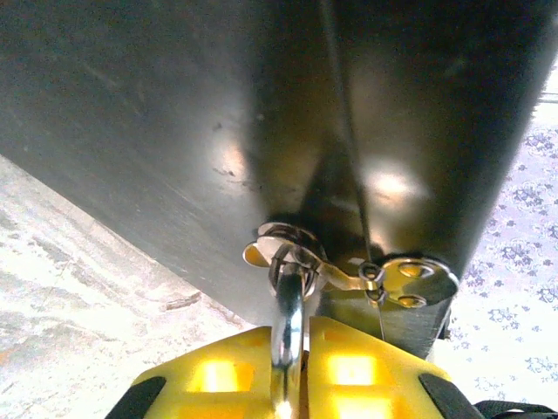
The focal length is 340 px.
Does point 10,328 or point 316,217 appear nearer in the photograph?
point 316,217

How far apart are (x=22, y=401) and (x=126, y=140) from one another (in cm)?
10.2

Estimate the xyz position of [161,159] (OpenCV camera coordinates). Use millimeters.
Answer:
(-24, -10, 67)

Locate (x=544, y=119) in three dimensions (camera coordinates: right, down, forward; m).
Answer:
(0.517, -0.180, 0.669)

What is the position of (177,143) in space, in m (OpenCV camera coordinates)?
(-0.019, -0.012, 0.061)

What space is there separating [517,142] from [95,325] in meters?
0.140

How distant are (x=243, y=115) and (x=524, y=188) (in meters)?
0.754

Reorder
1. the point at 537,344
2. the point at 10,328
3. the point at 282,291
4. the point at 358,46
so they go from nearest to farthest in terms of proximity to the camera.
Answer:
the point at 358,46
the point at 282,291
the point at 10,328
the point at 537,344

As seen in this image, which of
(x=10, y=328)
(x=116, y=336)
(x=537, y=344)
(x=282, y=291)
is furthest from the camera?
(x=537, y=344)

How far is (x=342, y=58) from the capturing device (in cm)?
3.9

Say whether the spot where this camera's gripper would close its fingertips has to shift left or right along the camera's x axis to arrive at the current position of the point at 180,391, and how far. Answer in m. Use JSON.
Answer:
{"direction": "left", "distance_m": 0.019}

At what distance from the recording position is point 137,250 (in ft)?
0.447

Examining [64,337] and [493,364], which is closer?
[64,337]

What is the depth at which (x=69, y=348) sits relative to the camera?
119 millimetres

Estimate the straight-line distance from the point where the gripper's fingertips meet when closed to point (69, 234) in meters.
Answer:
0.077

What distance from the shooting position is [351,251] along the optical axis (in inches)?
2.86

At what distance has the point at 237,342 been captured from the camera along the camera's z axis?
0.075 metres

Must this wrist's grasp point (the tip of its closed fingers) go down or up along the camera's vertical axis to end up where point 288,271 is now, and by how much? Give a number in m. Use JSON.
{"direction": "up", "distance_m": 0.023}

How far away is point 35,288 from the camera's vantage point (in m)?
0.104

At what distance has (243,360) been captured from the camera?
69mm

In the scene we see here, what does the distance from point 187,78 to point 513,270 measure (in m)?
0.714

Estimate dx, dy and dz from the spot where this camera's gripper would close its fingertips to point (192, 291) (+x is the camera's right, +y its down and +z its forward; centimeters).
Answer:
(-4.7, 0.6, 8.0)

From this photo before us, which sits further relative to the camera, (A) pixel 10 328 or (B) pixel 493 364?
(B) pixel 493 364

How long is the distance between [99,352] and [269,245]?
99 mm

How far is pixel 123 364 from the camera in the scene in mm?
143

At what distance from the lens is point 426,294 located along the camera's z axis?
74mm
